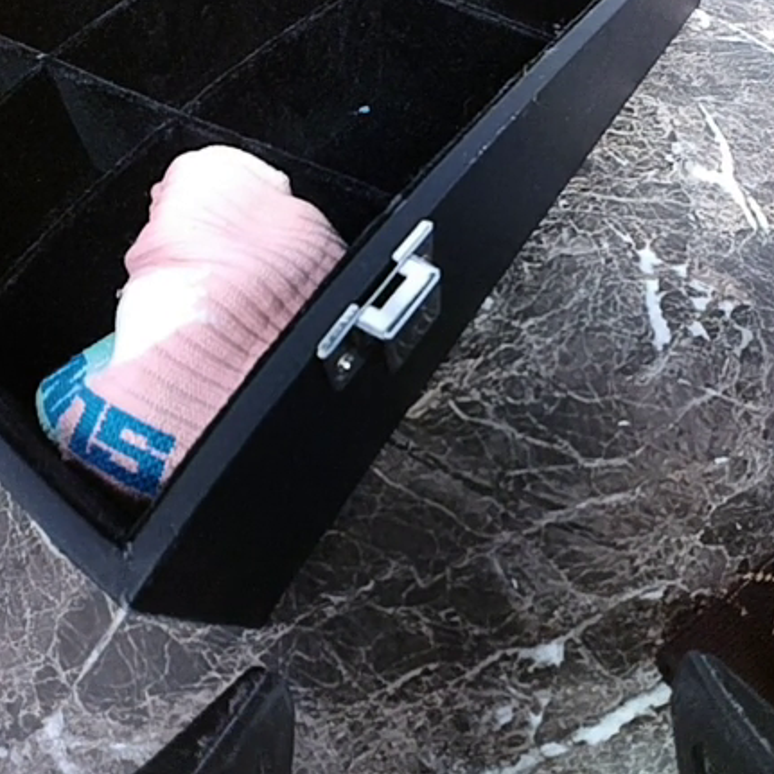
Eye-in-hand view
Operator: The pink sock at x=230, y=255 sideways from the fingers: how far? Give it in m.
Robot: 0.051 to the left
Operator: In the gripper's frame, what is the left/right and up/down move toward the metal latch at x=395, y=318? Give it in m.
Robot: 0.014 to the left, 0.052 up
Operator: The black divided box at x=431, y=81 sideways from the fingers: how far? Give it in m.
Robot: 0.015 to the left
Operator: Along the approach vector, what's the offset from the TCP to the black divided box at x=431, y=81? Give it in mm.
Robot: 160
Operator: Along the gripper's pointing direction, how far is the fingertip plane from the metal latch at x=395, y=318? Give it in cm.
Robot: 2.9
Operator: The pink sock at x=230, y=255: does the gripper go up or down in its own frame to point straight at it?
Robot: up
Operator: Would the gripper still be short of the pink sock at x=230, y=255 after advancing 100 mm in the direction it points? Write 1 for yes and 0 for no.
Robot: 0
